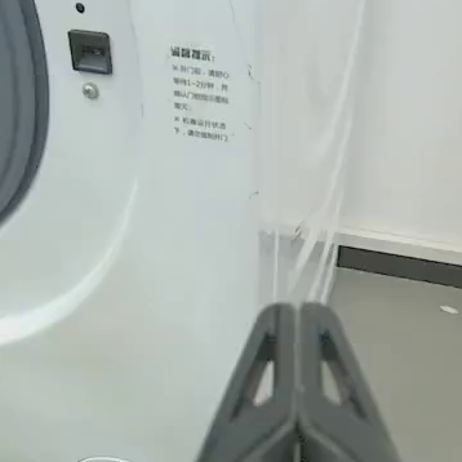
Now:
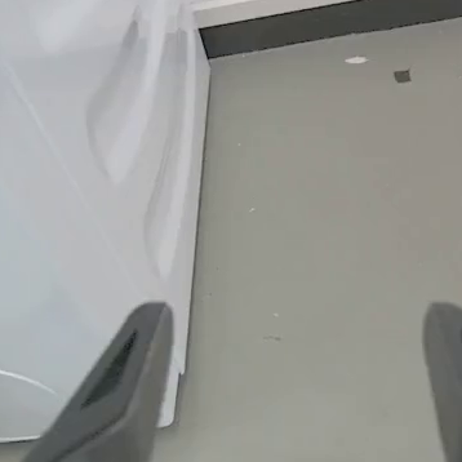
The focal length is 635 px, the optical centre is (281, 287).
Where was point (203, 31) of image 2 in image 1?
[340, 248]
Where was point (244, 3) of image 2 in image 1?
[376, 239]
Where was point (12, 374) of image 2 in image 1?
out of view
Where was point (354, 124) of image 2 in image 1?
[436, 361]
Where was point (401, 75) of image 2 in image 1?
out of view
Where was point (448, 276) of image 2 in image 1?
out of view
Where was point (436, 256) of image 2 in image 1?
out of view
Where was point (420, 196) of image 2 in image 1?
out of view
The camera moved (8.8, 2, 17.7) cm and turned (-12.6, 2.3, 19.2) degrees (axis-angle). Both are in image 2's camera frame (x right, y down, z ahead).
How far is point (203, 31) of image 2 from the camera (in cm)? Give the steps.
Match in image 1: (340, 248)
Lens distortion: small
With the camera's turn undone = (340, 248) rotated by (12.6, -2.3, -19.2) degrees = (276, 93)
Shift in x = 276 − 203 = 73 px
Pixels from centre = 276 − 281 = -5 px
Depth = (focal length × move right − pixels from centre × move ahead) ÷ shift = (635 × 8.8 − (-5) × 17.7) ÷ 73 = (5588 − (-88.5)) ÷ 73 = 5676.5 ÷ 73 = 77.8 cm
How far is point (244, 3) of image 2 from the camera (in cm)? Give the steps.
Match in image 1: (376, 239)
Lens distortion: small
With the camera's turn undone = (376, 239) rotated by (12.6, -2.3, -19.2) degrees = (308, 71)
Shift in y = 71 − 3 = 68 px
Pixels from centre = 71 − 287 = -216 px
Depth = (focal length × move down − pixels from centre × move ahead) ÷ shift = (635 × 2 − (-216) × 17.7) ÷ 68 = (1270 − (-3823.2)) ÷ 68 = 5093.2 ÷ 68 = 74.9 cm
